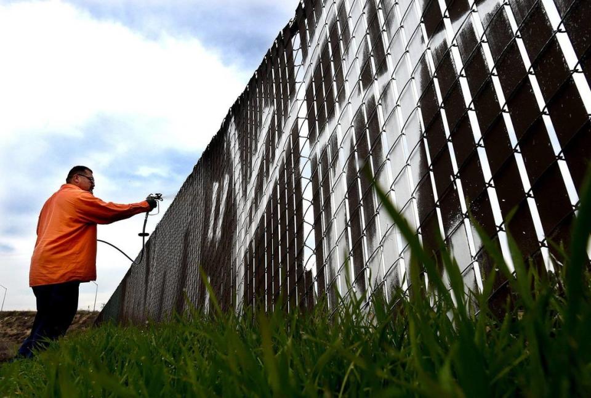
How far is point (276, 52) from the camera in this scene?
3.29m

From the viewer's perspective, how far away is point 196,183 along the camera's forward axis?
519 centimetres

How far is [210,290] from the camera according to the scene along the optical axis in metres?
0.60

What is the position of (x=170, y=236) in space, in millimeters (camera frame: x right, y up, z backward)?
(-1558, -473, -6195)

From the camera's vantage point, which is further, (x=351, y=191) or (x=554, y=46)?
(x=351, y=191)

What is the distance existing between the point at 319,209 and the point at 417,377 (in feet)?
6.27

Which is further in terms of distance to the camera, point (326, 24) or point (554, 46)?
point (326, 24)

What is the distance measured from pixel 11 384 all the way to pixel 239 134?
2860mm

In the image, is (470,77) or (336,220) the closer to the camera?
(470,77)

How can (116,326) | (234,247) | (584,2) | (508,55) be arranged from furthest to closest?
(234,247) > (116,326) > (508,55) > (584,2)

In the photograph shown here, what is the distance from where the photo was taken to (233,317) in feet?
5.39

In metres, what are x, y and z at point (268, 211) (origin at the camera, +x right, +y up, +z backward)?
(-0.17, -0.07, -3.08)

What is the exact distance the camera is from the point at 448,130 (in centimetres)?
157

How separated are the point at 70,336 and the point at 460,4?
2.78 m

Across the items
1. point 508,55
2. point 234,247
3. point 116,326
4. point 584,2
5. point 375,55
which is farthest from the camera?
point 234,247

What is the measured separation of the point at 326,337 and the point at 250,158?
8.42ft

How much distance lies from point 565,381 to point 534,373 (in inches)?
1.1

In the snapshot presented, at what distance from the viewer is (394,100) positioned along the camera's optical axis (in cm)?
194

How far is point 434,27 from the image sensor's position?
5.59 feet

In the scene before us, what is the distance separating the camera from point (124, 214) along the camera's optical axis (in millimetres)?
4449

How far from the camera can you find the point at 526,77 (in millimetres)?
1290

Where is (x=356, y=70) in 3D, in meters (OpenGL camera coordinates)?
(0.28, 0.59, -2.27)

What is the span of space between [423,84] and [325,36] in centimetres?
103
